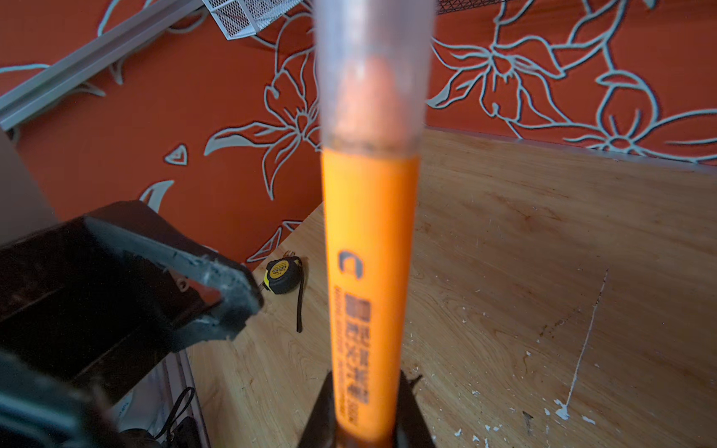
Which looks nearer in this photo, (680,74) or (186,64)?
(680,74)

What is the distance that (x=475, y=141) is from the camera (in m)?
0.603

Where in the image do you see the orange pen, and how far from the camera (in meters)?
[367, 262], 0.045 meters

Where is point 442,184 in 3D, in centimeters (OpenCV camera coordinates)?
(16.8, -7.5, 56.3)

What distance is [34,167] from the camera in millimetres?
428

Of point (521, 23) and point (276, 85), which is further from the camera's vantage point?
point (276, 85)

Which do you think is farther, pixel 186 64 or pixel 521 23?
pixel 186 64

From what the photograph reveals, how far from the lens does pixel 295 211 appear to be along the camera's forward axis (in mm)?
722

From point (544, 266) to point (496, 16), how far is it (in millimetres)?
385

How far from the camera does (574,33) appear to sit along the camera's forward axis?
40.0 centimetres

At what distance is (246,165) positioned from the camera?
61.6 centimetres

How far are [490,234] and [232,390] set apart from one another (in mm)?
482

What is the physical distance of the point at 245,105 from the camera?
1.895ft

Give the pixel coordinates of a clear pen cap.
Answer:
(370, 57)

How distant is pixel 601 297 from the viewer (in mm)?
329

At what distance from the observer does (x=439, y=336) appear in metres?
0.382

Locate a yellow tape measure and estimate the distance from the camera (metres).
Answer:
[280, 276], 0.540 metres

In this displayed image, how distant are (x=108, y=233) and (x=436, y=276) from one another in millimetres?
400

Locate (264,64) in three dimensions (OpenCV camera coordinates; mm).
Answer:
(-190, -302, 576)

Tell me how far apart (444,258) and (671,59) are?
37.3 cm
